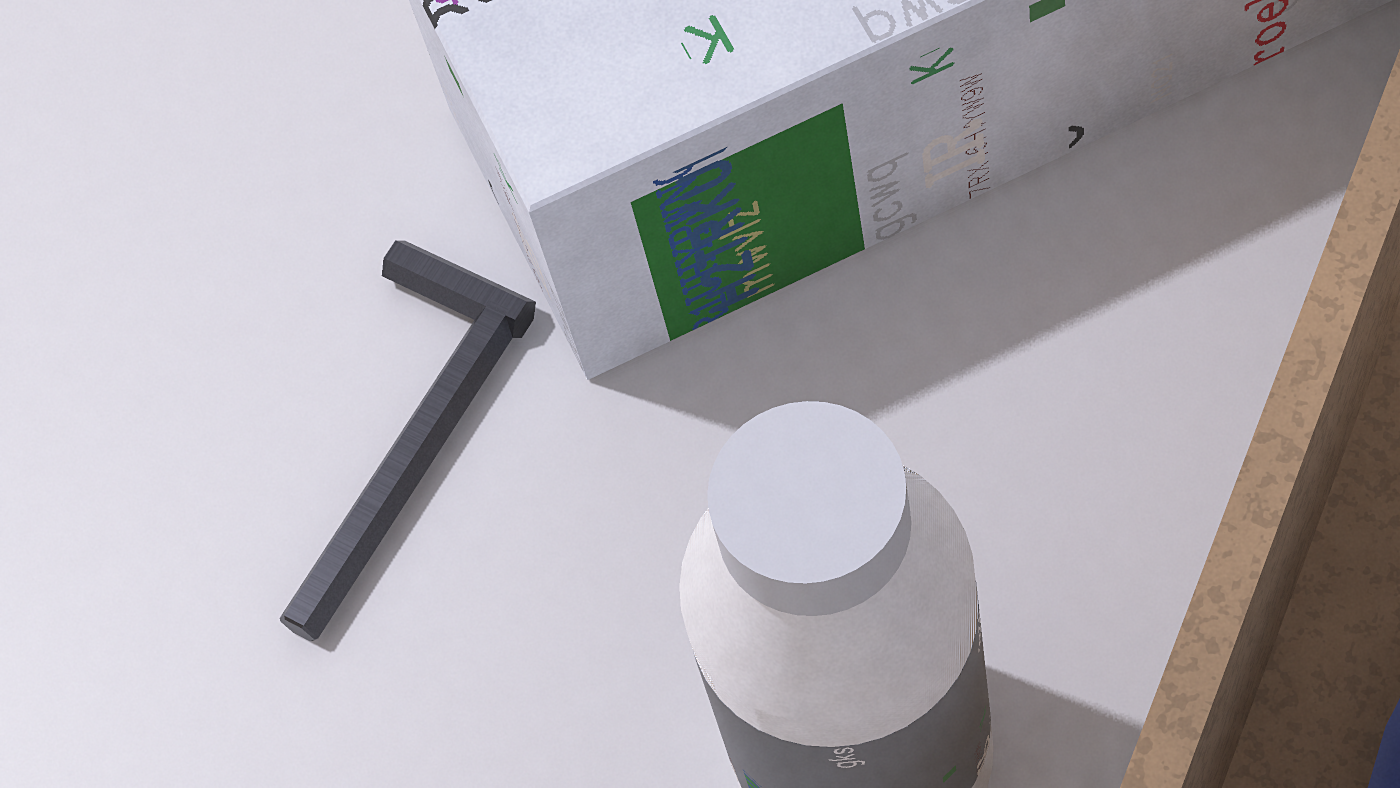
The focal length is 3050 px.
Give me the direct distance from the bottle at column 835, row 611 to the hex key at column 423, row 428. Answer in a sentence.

I get 15.3 cm.

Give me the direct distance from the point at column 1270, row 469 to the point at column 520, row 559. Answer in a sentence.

I get 15.8 cm.

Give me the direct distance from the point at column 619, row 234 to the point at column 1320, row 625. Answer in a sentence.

I get 14.7 cm.

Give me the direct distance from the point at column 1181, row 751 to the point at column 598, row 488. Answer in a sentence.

I get 15.4 cm.

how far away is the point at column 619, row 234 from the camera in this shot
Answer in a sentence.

The camera is 56.2 cm from the point at column 619, row 234.

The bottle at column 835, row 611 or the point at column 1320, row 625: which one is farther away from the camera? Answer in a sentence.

I'd go with the point at column 1320, row 625.

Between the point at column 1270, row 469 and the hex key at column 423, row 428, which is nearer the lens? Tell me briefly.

Looks like the point at column 1270, row 469.

